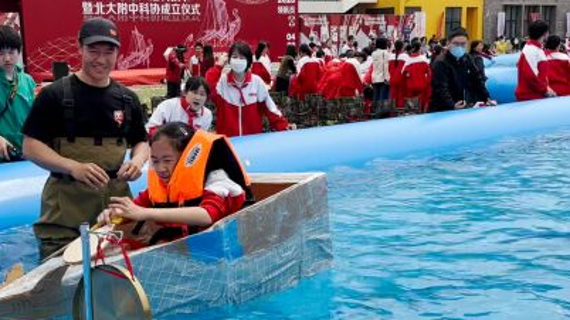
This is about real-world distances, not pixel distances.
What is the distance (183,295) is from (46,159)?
2.96 feet

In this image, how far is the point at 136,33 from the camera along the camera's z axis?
21326 mm

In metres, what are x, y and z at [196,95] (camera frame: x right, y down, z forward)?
(-0.64, -0.47, 5.56)

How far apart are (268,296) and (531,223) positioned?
259 cm

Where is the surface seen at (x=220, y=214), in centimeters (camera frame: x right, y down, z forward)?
(-32, 27, 375)

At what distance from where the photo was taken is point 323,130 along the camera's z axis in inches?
312

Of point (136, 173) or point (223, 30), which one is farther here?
point (223, 30)

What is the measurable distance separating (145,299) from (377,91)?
10.4 metres

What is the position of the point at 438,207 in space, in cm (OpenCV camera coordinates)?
(126, 39, 632)

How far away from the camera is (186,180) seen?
12.2 feet

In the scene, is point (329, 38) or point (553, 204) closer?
point (553, 204)

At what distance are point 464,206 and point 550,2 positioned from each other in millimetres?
35849

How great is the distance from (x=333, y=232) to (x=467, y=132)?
383cm

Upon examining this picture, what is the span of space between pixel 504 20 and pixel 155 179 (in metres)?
33.3

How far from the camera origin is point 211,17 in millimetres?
23069

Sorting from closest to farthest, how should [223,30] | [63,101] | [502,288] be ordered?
1. [63,101]
2. [502,288]
3. [223,30]

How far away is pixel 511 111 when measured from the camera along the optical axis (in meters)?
9.58

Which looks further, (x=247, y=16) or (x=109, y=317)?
(x=247, y=16)

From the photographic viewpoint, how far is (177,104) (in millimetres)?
5846

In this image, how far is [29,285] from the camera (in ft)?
10.8

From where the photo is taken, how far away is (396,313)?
13.1 feet

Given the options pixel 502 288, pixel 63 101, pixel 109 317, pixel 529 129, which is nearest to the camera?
pixel 109 317

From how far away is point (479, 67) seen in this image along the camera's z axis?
996 centimetres
